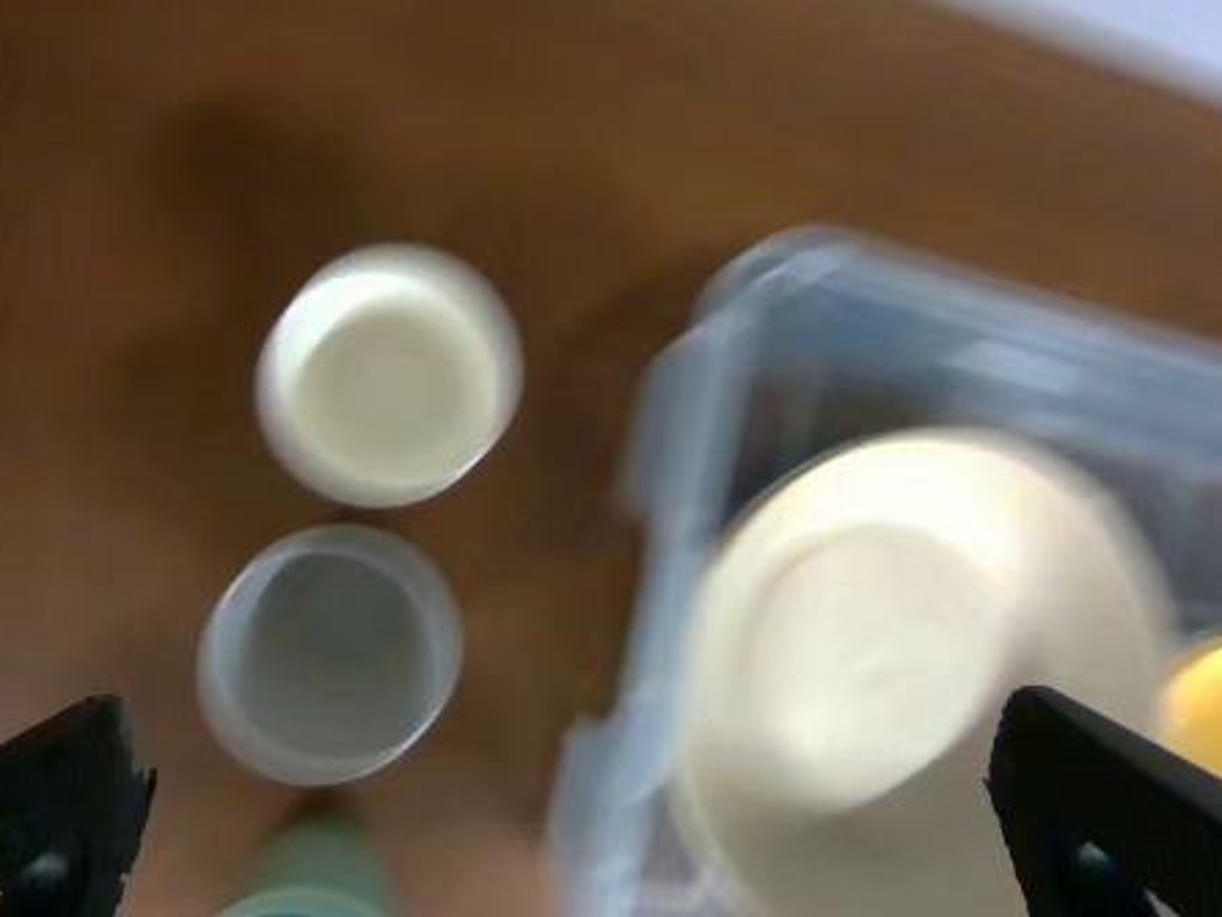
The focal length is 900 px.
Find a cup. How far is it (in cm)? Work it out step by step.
Pixel: (328, 656)
Opposite edges: (232, 753), (425, 560)
Size in pixels = sqrt((425 - 232)**2 + (753 - 560)**2) = 273 px
True size ~ 10.8 cm
Distance from the camera = focal length * true size / size in pixels = 900 * 10.8 / 273 = 35.6 cm
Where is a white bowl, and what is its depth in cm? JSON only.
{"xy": [389, 364], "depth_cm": 36.4}
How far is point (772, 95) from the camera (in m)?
0.40
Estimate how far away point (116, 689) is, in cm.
35.0
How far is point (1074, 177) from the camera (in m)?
0.43
